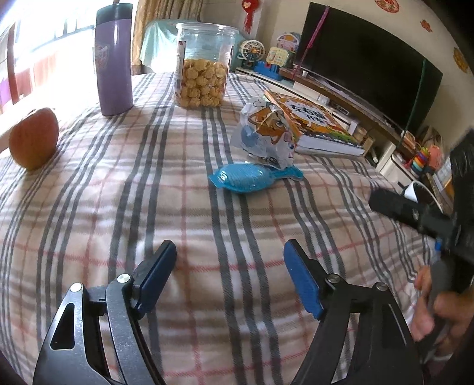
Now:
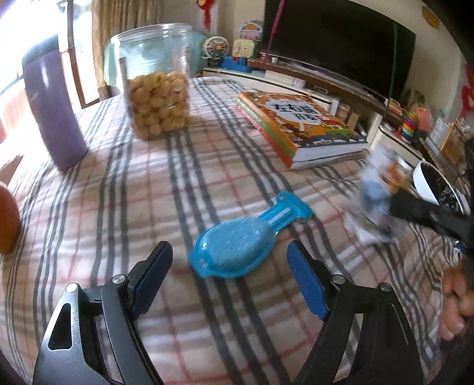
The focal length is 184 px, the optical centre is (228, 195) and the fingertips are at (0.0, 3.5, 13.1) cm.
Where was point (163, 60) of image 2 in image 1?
[212, 51]
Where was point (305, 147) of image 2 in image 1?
[307, 135]
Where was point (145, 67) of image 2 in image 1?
[196, 53]
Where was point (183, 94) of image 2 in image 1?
[222, 80]
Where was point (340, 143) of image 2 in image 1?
[339, 142]
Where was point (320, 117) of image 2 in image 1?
[328, 122]
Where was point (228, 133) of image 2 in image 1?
[251, 118]
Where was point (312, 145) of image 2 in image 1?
[314, 136]
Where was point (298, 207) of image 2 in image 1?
[294, 170]
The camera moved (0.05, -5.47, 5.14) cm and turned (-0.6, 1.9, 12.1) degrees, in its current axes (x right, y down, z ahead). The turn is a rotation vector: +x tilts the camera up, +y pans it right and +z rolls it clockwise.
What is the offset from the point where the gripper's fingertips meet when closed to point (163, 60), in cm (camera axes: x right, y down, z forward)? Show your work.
Same point in image 1: (212, 51)
Lens distortion: too large to triangulate
Estimated depth ≈ 16.3 cm
Right of the camera ≈ -7.6 cm
Down from the camera ≈ -15.9 cm
Offset = (right, down, depth) − fingertips = (-7.6, -15.9, 16.3) − (0.0, 3.5, 13.1) = (-7.6, -19.4, 3.2) cm
Would the fingertips close on that exact spot? no
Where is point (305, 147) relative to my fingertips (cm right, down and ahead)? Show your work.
Same point in image 1: (307, 135)
Lens distortion: too large to triangulate
Estimated depth ≈ 18.2 cm
Right of the camera ≈ 8.4 cm
Down from the camera ≈ -5.2 cm
Offset = (right, down, depth) − fingertips = (8.4, -5.2, 18.2) − (0.0, 3.5, 13.1) = (8.4, -8.7, 5.1) cm
Would the fingertips close on that exact spot? no
